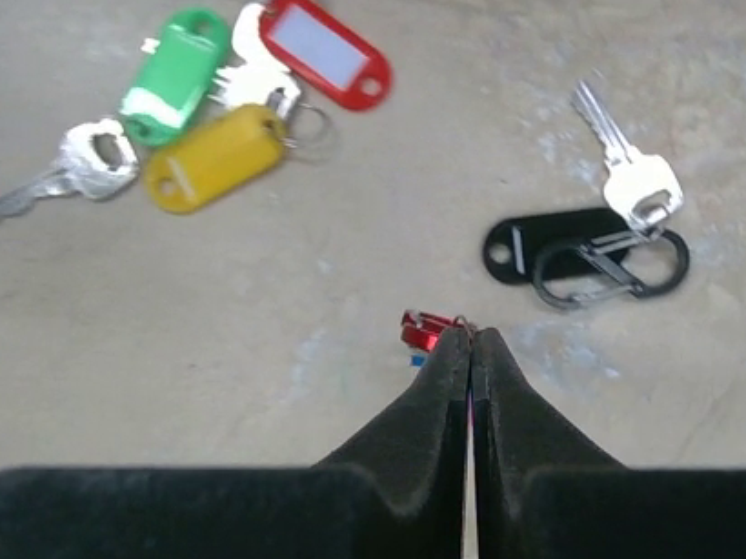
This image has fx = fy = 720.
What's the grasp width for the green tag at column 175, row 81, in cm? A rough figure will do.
Something like 2 cm.
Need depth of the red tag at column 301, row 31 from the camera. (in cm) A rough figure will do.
Depth: 23 cm.
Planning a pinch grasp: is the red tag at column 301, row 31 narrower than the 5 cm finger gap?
Yes
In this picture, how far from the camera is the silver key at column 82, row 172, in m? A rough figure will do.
That's 0.23 m.
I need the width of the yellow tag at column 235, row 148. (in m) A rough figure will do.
roughly 0.02 m
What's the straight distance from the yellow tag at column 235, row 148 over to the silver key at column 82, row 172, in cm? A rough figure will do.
About 5 cm.
